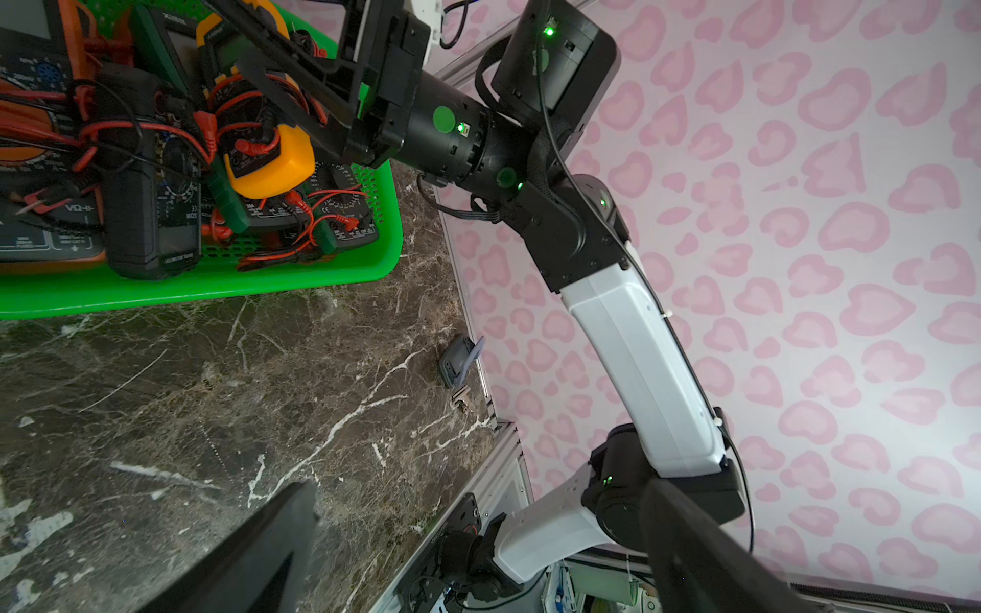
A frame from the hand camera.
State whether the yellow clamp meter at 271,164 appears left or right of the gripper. left
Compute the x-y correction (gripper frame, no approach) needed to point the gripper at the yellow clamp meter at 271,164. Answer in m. 0.158 left, 0.060 up
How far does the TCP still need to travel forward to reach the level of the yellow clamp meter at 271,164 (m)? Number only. 0.216
